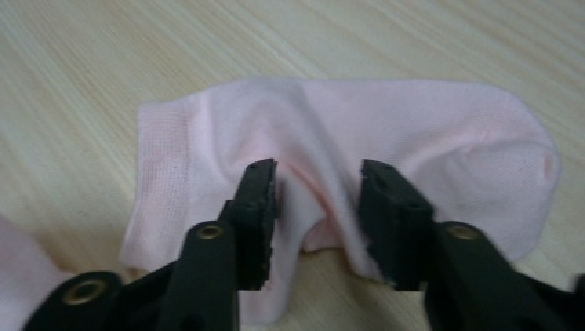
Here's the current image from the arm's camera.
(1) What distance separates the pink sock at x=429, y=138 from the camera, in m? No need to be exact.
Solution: 0.10m
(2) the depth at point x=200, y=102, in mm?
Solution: 122mm
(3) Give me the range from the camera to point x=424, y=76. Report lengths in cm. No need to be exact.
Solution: 13cm
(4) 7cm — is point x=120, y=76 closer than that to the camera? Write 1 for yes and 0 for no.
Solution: 0
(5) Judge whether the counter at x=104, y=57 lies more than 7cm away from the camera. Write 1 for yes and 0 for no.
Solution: 1
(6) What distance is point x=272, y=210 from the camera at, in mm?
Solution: 87mm
